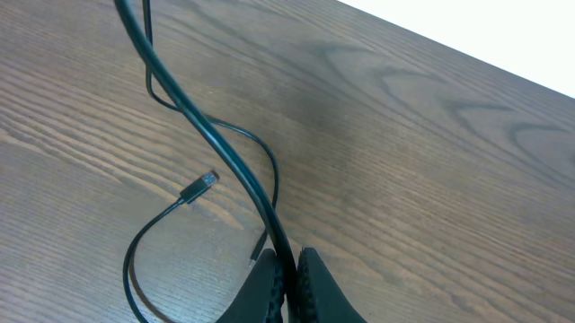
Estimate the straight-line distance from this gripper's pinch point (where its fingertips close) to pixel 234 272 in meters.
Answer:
0.22

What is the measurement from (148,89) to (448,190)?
378 mm

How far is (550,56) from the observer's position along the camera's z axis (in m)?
0.40

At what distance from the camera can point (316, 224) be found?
12.56 inches

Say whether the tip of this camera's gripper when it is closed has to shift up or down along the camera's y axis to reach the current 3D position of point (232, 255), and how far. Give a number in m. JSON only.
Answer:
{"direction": "down", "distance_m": 0.061}

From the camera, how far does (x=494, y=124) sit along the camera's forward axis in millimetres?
402

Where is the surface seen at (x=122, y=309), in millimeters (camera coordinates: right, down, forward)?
(-154, 136, 266)

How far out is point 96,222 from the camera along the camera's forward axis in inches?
11.19

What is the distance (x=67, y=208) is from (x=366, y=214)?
0.31m

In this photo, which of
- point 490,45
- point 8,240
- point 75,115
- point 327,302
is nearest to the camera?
point 327,302

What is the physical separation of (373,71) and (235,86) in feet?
0.61

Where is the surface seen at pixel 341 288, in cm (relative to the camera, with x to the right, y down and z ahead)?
(5.4, 13.2, 30.3)

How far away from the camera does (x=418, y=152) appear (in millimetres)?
368

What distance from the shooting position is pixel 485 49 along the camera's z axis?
1.375 feet

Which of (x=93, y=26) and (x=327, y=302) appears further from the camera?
(x=93, y=26)

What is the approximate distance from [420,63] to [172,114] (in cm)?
33.9

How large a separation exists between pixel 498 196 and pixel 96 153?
0.47 metres

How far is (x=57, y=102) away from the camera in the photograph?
313 mm

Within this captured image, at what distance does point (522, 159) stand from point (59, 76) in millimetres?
583

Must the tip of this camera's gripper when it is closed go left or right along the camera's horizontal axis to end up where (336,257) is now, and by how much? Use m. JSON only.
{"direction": "right", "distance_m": 0.051}

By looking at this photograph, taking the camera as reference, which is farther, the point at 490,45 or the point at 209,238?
the point at 490,45

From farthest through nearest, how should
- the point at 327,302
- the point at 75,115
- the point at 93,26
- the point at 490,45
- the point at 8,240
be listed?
1. the point at 490,45
2. the point at 93,26
3. the point at 75,115
4. the point at 8,240
5. the point at 327,302

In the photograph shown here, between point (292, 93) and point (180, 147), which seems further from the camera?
point (292, 93)

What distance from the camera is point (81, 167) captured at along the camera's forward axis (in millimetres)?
297

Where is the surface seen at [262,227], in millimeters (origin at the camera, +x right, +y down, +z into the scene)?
(-29, 70, 309)

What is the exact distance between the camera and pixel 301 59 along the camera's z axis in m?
0.38

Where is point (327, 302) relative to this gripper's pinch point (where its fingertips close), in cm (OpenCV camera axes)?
(0.9, -0.4, -3.4)
